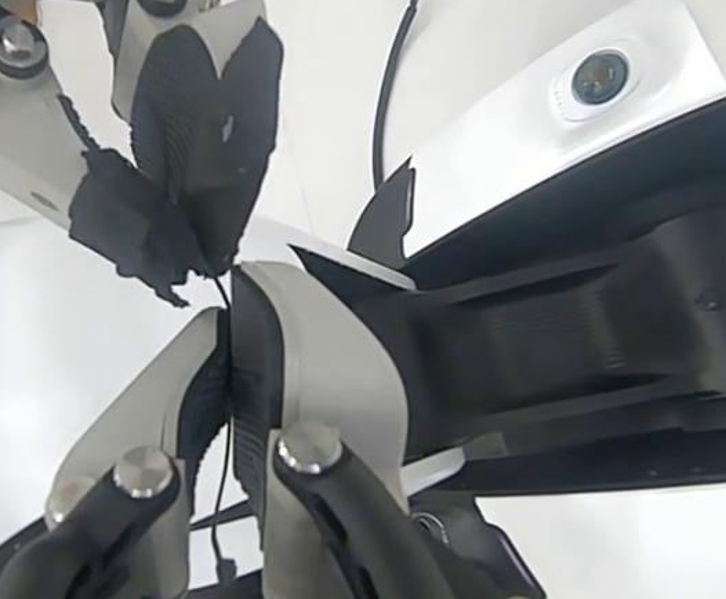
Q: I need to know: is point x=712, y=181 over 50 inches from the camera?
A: No.
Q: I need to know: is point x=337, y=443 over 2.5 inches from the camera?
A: Yes.
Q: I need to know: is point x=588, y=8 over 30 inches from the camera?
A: Yes.
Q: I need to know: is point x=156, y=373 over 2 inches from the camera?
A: Yes.
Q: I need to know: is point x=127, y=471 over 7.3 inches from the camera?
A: No.
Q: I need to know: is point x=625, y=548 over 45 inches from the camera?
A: No.
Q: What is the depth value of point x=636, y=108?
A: 24 inches.
